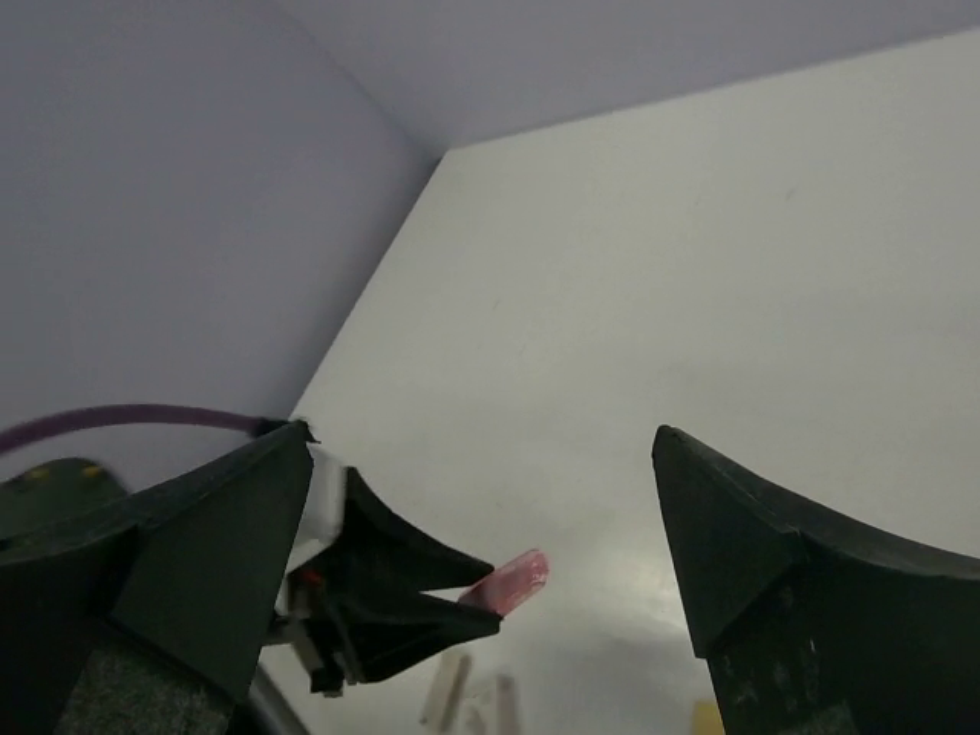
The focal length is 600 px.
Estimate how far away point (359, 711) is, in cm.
48.1
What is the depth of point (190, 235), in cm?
75.4
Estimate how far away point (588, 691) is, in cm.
37.3
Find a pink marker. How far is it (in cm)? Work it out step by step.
Position in the image: (512, 582)
Opposite edges: (480, 607), (545, 558)
Span in pixels = √((545 - 480)² + (607 - 558)²) = 81 px
Physical span ≈ 4.7 cm
Depth = focal length · physical span / span in pixels = 600 · 4.7 / 81 = 34.8 cm
